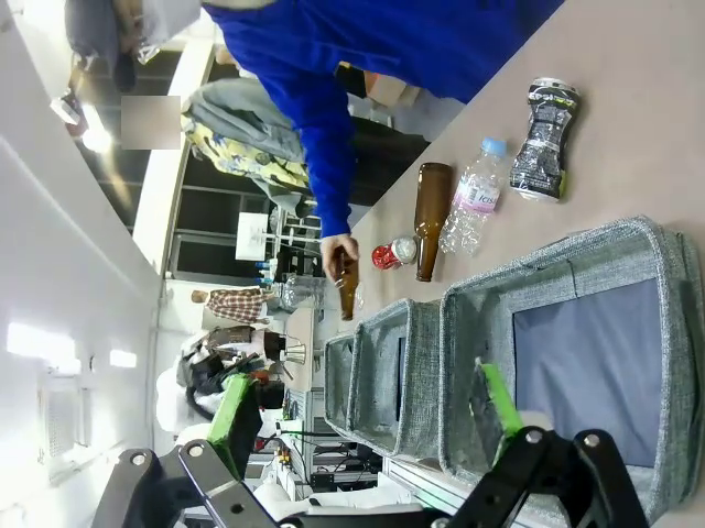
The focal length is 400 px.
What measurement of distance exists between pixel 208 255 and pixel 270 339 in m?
2.013

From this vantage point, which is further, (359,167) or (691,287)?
(359,167)

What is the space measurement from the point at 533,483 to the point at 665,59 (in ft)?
1.218

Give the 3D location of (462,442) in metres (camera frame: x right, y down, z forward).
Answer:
(0.127, 0.199, 0.424)

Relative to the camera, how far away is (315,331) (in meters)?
2.159

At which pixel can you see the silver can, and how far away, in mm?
(548, 136), 363 mm

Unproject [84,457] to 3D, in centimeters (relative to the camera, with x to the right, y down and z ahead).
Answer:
(-226.9, 156.5, 257.6)

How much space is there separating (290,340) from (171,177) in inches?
159.13

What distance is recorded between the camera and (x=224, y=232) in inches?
227.64

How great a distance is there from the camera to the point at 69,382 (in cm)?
251.9

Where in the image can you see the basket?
[562, 270]

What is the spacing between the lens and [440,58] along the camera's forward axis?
56.3 cm

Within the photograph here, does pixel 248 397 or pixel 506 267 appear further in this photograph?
pixel 506 267

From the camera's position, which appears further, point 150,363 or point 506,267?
point 150,363

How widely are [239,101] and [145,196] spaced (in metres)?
4.778

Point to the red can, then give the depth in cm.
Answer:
(393, 253), 75.5 cm

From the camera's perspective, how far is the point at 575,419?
1.075 feet

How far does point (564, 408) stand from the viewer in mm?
345

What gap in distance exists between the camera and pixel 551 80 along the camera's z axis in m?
0.341

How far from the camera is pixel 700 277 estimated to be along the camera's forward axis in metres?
0.222
